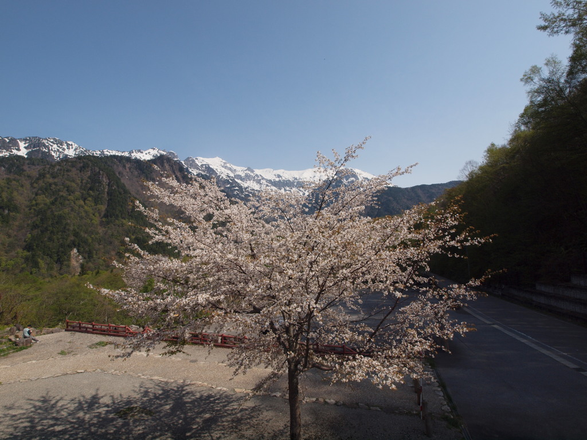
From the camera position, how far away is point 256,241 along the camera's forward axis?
5.29 metres

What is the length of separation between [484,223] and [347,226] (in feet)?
82.9

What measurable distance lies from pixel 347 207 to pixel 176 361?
9.38 meters

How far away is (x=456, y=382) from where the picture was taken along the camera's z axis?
27.7 feet

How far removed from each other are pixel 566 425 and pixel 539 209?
16.7 m

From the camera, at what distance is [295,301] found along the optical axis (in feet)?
14.0

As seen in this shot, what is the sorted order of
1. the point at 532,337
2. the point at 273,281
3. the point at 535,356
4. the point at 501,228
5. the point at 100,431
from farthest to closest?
1. the point at 501,228
2. the point at 532,337
3. the point at 535,356
4. the point at 100,431
5. the point at 273,281

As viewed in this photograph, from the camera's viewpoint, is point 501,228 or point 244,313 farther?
point 501,228

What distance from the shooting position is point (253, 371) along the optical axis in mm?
9625

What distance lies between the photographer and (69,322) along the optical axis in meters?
16.3

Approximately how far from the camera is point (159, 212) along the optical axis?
5.59m

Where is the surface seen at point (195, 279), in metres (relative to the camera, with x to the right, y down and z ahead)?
(-1.60, 0.97, 4.88)

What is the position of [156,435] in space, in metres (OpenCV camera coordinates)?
(-2.96, 4.66, 6.46)

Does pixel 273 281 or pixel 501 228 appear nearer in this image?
pixel 273 281

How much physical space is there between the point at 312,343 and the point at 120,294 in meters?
3.23

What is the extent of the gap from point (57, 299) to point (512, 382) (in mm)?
24986

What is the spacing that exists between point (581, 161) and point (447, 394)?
14.5 metres

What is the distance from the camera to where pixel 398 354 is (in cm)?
482

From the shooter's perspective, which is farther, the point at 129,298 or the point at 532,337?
the point at 532,337

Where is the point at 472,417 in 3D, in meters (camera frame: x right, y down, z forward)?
(3.96, 4.38, 6.61)

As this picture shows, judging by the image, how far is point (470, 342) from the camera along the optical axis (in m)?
12.3

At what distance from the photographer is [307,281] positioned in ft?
14.4

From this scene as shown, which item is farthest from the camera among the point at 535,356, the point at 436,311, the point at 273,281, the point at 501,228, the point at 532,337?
the point at 501,228
